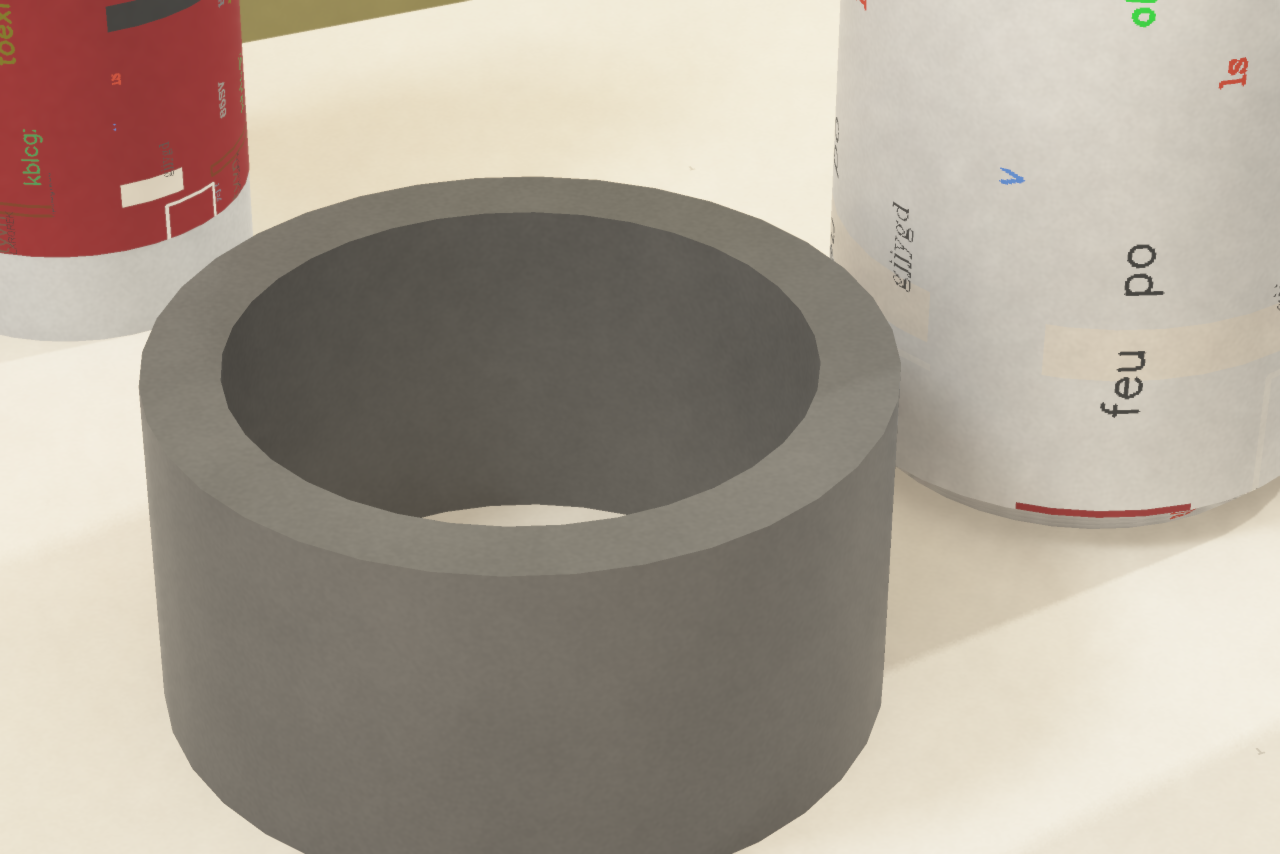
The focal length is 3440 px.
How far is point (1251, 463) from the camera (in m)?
0.486
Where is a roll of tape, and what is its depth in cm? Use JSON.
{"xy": [521, 634], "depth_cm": 40.1}
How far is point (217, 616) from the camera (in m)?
0.420
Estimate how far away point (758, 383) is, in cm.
46.4
